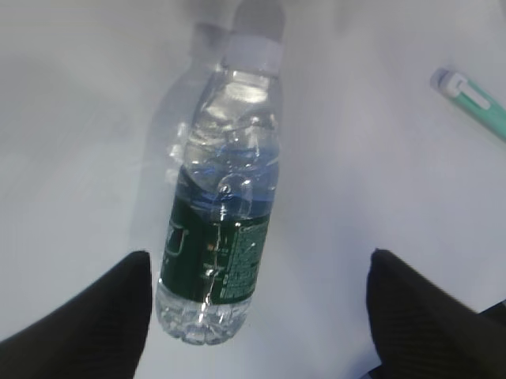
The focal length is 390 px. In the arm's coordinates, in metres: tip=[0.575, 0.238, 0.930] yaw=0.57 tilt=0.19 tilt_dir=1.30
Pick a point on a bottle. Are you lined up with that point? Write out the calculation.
Bottle: at (227, 181)
Spot straight below the gripper: (234, 192)
Gap right in the image: about -0.003 m
Gap up in the image: about 0.006 m
Image right, in the arm's axes = (cos(yaw), sin(yaw)) = (cos(0.57), sin(0.57)) = (0.842, 0.540)
Image up, in the arm's axes = (-sin(yaw), cos(yaw)) = (-0.540, 0.842)
Move = gap right * image right + gap up * image up = -0.003 * (0.842, 0.540) + 0.006 * (-0.540, 0.842) = (-0.006, 0.003) m
New position = tip + move = (0.575, 0.238) + (-0.006, 0.003) = (0.569, 0.241) m
Distance to move = sqrt((-0.006)^2 + 0.003^2) = 0.007 m
Lined up (within 0.02 m)? 0.007 < 0.02, so yes
